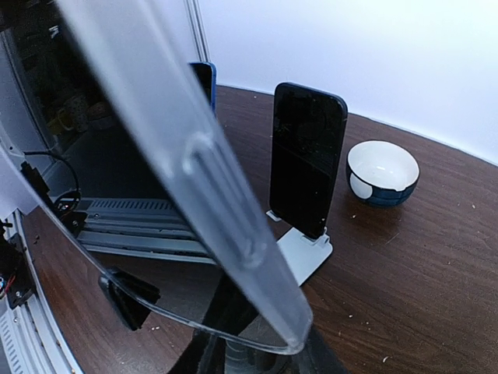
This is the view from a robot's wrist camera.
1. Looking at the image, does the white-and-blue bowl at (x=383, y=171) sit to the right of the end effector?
yes
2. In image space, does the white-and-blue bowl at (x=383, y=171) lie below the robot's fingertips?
no
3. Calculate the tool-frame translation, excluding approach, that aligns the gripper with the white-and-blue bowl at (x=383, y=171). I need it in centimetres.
21.1 cm right and 5.2 cm down
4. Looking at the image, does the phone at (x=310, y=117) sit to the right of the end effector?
yes
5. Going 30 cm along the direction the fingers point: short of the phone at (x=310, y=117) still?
no
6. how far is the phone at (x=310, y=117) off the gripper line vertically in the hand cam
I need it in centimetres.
5.5 cm up
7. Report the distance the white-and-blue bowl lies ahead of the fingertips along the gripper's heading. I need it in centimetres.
31.1 cm
